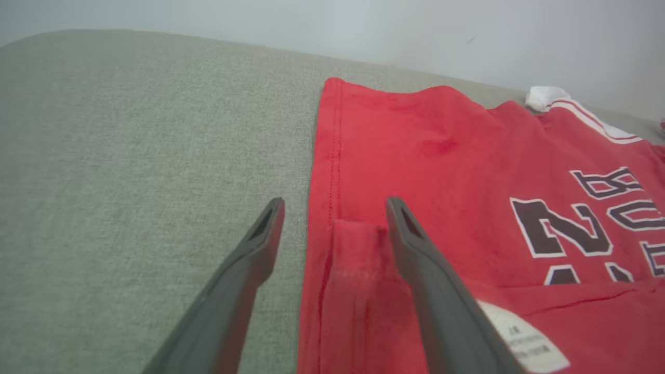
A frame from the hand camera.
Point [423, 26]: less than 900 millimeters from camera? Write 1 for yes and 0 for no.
1
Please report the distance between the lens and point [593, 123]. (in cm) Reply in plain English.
The distance from the camera to point [593, 123] is 24.9 centimeters.
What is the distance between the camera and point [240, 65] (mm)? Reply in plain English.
In this image, the depth of point [240, 65] is roughly 238 millimeters.
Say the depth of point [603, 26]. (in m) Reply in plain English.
Relative to the camera, point [603, 26] sits at a depth of 0.406 meters.
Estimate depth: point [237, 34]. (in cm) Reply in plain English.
The camera sees point [237, 34] at a depth of 40.4 centimeters.
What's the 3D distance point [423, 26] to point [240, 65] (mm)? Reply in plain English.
Point [240, 65] lies at a distance from point [423, 26] of about 334 millimeters.
